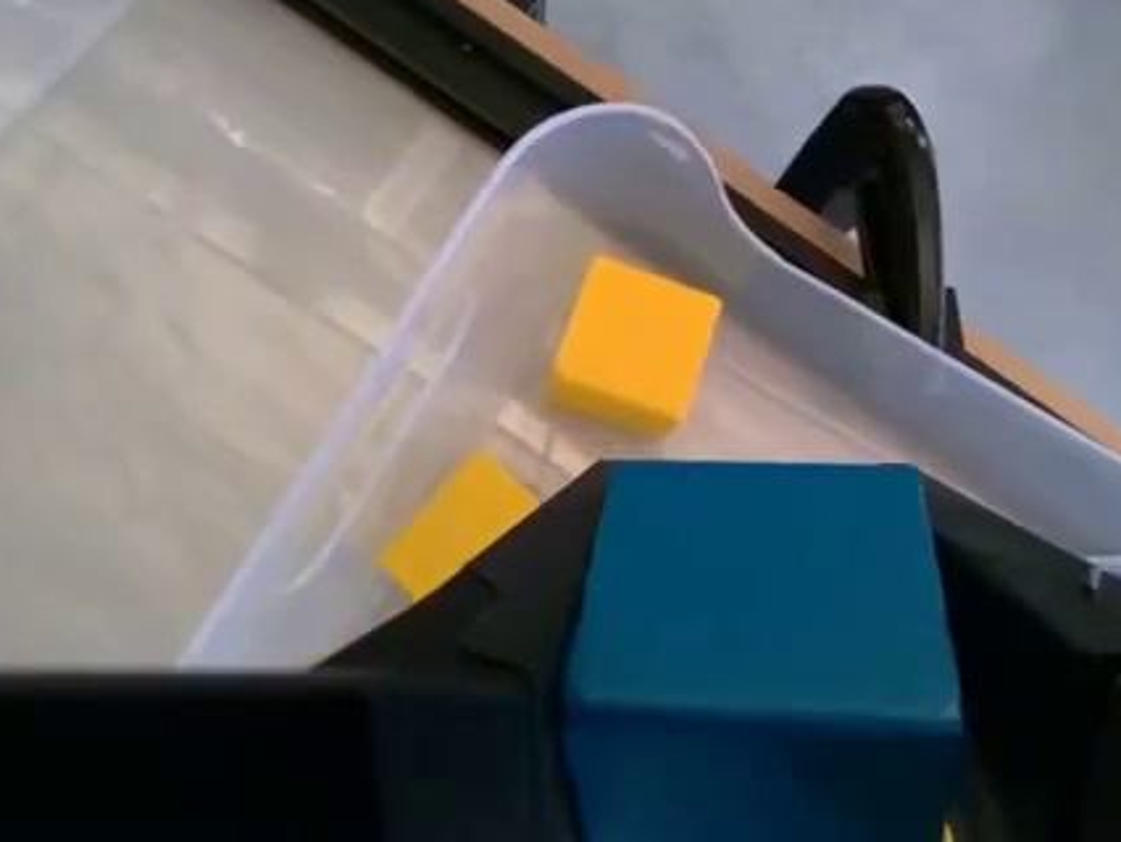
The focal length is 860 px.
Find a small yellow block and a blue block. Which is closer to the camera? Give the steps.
Small yellow block: pixel (640, 330), depth: about 18.3 cm
Blue block: pixel (761, 674), depth: about 6.7 cm
Comparison: 6.7 < 18.3
Answer: blue block
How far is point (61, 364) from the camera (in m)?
0.195
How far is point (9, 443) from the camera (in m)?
0.190
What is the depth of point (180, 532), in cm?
19.2
